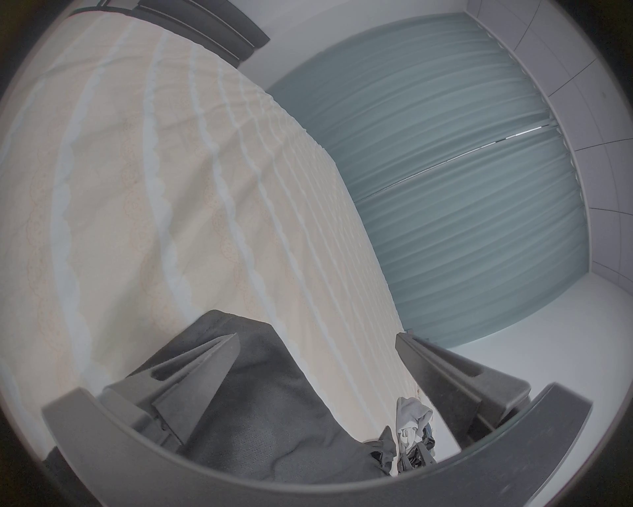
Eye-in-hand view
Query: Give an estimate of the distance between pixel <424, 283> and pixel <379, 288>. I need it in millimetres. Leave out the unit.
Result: 870
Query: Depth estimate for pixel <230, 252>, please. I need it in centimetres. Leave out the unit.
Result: 15.6
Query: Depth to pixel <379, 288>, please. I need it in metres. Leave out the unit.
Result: 0.804
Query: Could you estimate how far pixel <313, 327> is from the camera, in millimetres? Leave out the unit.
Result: 225
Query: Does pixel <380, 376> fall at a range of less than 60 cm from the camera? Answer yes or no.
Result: Yes
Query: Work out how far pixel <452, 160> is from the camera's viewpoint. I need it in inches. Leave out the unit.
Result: 42.4
